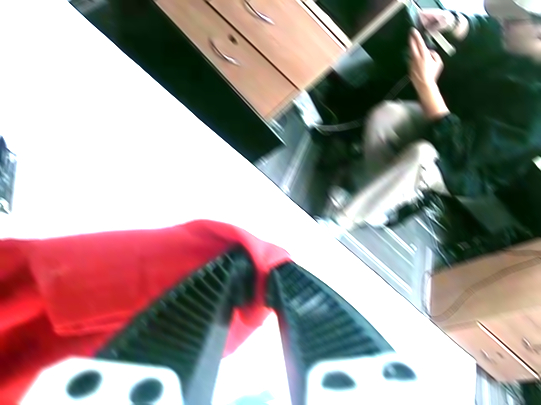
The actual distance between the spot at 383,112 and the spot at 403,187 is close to 0.32 m.
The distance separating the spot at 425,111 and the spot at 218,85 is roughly 0.72 m.
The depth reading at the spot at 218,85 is 1.02 m.
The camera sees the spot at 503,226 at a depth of 2.08 m.
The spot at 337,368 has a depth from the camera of 0.08 m.
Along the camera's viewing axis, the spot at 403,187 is 1.26 m out.
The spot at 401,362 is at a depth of 0.08 m.
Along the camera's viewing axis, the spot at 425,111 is 1.29 m out.
